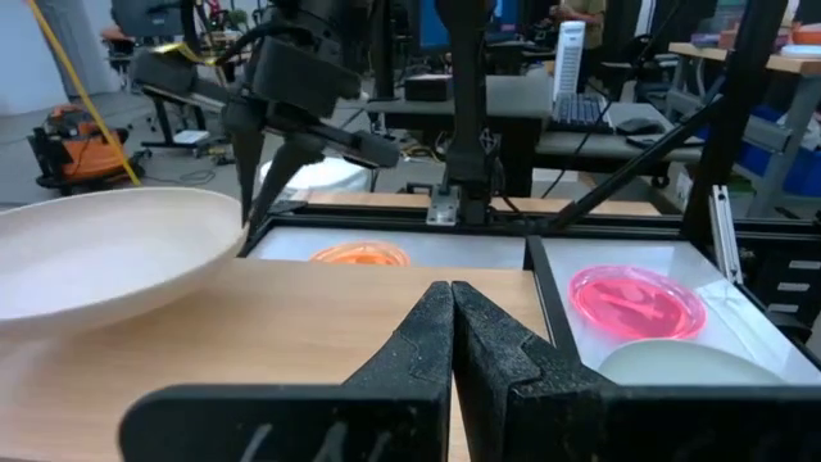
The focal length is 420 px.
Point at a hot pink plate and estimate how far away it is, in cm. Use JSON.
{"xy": [631, 300], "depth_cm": 54.3}
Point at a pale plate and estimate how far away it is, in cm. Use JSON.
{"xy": [651, 361], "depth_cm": 42.5}
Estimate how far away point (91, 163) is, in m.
3.103
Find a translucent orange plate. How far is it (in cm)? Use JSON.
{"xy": [366, 250], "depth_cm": 66.5}
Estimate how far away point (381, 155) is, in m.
0.324
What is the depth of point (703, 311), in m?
0.506
